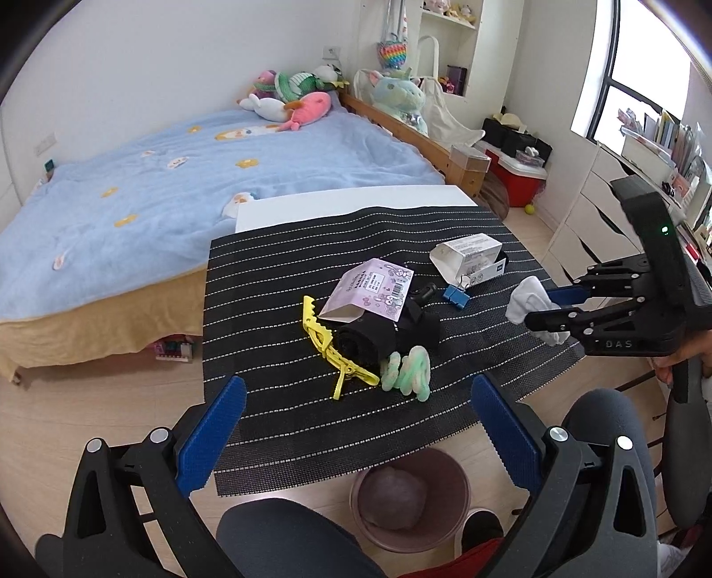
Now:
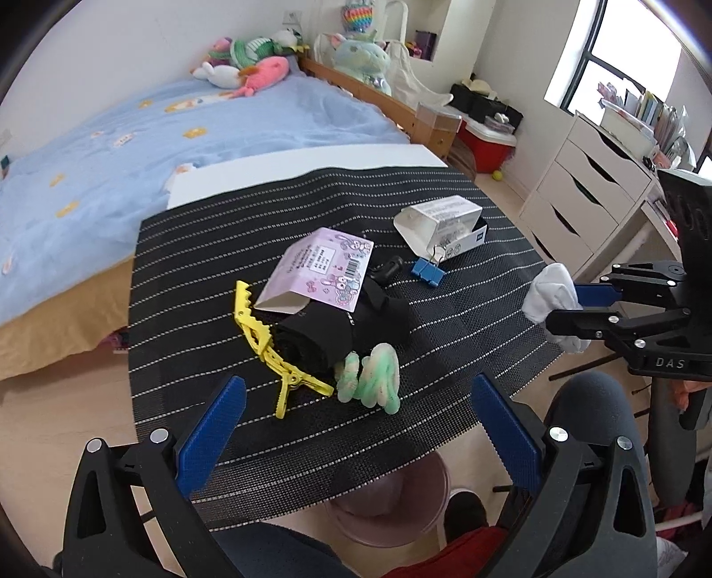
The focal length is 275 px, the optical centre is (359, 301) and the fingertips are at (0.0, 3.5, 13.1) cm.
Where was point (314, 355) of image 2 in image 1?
[369, 349]
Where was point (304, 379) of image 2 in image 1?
[357, 370]
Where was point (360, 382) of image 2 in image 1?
[400, 374]
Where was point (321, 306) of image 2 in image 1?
[373, 315]
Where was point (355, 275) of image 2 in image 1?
[399, 295]
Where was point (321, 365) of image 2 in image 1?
[374, 358]
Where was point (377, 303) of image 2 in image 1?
[415, 317]
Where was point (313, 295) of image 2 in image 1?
[368, 307]
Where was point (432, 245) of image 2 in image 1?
[460, 275]
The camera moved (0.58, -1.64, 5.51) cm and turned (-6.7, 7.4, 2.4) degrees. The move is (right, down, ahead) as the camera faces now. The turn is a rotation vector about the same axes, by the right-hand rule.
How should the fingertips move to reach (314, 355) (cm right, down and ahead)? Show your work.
In image 1: (369, 349)
Lens distortion: small
Without the rotation = (369, 349) rotated by (6.7, -7.4, -2.4) degrees = (335, 317)
Disparity in y = 317 - 355 = -38 px
Pixels from centre = 317 - 301 = 16 px
Depth = (focal length × move down - pixels from centre × move ahead) / disparity = (275 × (-1.64) - 16 × 5.51) / (-38) = (-451 - 88.16) / (-38) = -539.16 / (-38) = 14.2 cm
Right of the camera = (x - centre x) × depth / focal length = (314 - 359) × 14.2 / 275 = -2.3 cm
Down from the camera = (y - centre y) × depth / focal length = (355 - 301) × 14.2 / 275 = 2.8 cm
From the fingertips = (right, down, depth) - fingertips = (-2.3, 2.8, 14.2) - (0.0, 3.5, 13.1) = (-2.3, -0.7, 1.1) cm
Between the fingers? maybe
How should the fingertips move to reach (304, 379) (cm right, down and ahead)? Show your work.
In image 1: (357, 370)
Lens distortion: small
Without the rotation = (357, 370) rotated by (6.7, -7.4, -2.4) degrees = (324, 338)
Disparity in y = 338 - 379 = -41 px
Pixels from centre = 338 - 301 = 37 px
Depth = (focal length × move down - pixels from centre × move ahead) / disparity = (275 × (-1.64) - 37 × 5.51) / (-41) = (-451 - 203.87) / (-41) = -654.87 / (-41) = 16.0 cm
Right of the camera ≈ -3.3 cm
Down from the camera ≈ 4.7 cm
From the fingertips = (right, down, depth) - fingertips = (-3.3, 4.7, 16.0) - (0.0, 3.5, 13.1) = (-3.3, 1.2, 2.9) cm
Between the fingers? no
